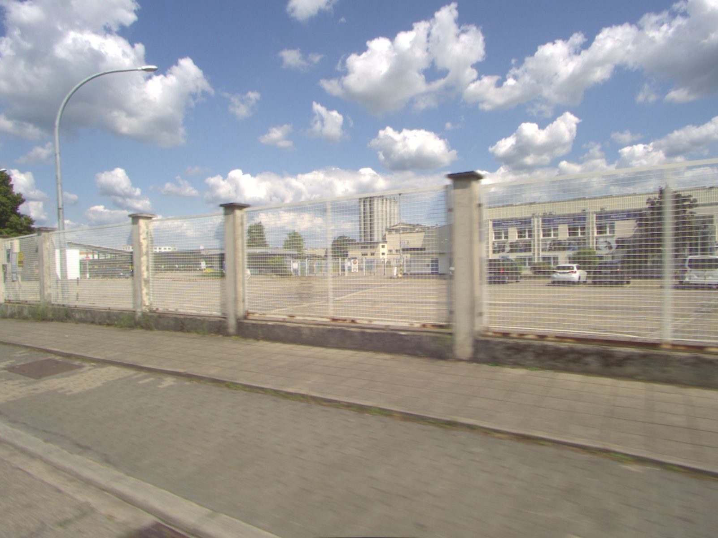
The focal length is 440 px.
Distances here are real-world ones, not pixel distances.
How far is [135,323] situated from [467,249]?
7.77 metres

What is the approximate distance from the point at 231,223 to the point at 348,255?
2.60 metres

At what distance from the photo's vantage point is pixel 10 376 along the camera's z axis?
21.6 feet

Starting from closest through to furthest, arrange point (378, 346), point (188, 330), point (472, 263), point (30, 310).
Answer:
point (472, 263) → point (378, 346) → point (188, 330) → point (30, 310)

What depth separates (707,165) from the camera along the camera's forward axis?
4480mm

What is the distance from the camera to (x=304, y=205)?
734 cm

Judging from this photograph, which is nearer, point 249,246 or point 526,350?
point 526,350

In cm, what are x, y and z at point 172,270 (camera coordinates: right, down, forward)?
(-393, 4, 933)

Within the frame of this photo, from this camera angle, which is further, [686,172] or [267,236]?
[267,236]

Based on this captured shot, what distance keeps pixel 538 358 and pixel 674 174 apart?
94.1 inches

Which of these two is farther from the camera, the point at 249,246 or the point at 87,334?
the point at 87,334

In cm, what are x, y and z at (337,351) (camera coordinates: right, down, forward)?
(-33, 122, 675)

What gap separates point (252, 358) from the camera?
6544 mm

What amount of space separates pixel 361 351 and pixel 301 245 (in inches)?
77.9

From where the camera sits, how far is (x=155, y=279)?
9.85m

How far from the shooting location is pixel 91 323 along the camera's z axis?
1094 cm

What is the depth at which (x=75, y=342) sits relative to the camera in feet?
27.8

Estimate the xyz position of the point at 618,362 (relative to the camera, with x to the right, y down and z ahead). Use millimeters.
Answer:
(2855, 985, 4784)

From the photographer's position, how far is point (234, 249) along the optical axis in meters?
8.14

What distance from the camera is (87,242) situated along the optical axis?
11.2m

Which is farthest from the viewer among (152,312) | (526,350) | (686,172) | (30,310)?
(30,310)

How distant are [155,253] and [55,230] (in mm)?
4926

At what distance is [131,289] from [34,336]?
2.05 m
